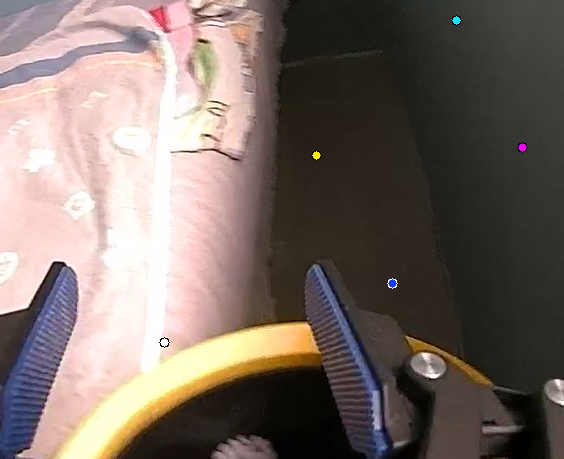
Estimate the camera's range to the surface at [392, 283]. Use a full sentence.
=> The camera sees the surface at [392, 283] at a depth of 0.951 m.
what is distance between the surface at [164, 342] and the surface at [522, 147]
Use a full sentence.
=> The segment joining the surface at [164, 342] and the surface at [522, 147] has a length of 0.409 m.
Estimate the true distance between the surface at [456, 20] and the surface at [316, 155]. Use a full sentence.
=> The surface at [456, 20] and the surface at [316, 155] sit about 0.687 m from each other.
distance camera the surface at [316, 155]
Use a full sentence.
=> Looking through the camera, the surface at [316, 155] is about 1.296 m away.
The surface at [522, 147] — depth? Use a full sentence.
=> The camera is separated from the surface at [522, 147] by 0.474 m.
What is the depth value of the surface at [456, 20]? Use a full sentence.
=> The distance between the camera and the surface at [456, 20] comes out to 0.640 m.
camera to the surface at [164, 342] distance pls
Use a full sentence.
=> The surface at [164, 342] sits 0.394 m from the camera.
